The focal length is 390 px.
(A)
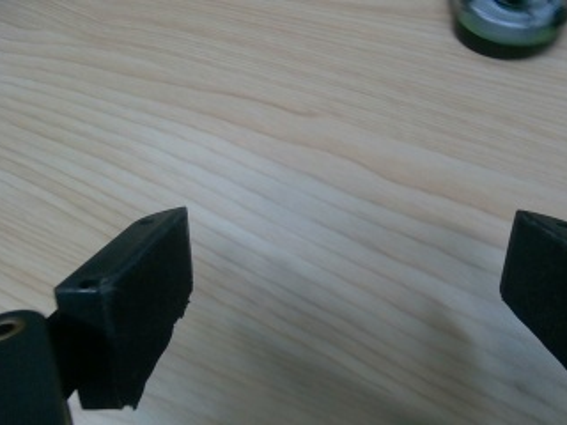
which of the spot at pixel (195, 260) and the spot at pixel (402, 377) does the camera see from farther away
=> The spot at pixel (195, 260).
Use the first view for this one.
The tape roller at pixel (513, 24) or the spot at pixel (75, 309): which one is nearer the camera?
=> The spot at pixel (75, 309).
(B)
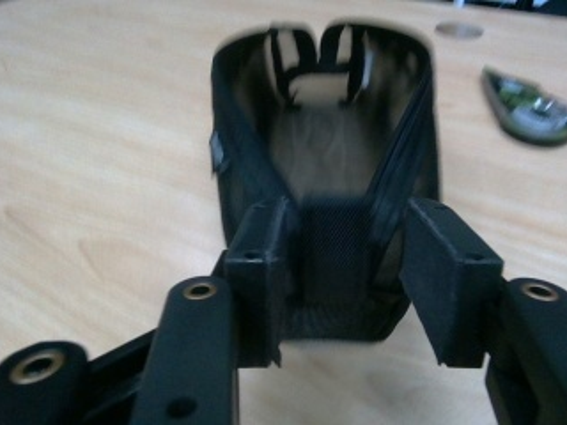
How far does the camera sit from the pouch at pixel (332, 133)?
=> 10.5 inches.
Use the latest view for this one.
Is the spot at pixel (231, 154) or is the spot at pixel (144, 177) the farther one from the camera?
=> The spot at pixel (144, 177).
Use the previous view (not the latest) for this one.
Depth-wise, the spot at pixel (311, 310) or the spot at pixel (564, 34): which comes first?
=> The spot at pixel (311, 310).
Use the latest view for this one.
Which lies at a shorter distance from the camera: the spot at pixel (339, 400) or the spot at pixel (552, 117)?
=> The spot at pixel (339, 400).
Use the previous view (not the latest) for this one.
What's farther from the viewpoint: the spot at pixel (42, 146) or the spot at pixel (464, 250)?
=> The spot at pixel (42, 146).
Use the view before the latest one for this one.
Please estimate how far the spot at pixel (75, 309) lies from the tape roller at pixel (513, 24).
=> 7.4 inches.
